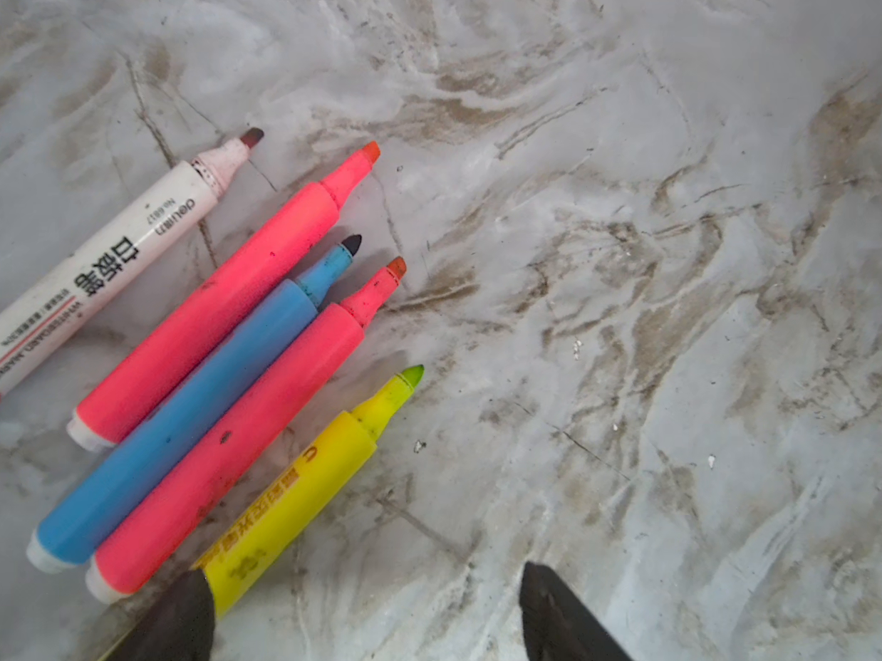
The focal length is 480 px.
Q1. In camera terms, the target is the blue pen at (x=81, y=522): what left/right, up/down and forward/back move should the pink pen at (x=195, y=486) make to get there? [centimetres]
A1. left 3 cm; down 1 cm; back 1 cm

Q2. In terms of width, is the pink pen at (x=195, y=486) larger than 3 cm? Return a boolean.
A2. false

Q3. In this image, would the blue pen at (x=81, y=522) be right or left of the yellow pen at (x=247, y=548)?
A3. left

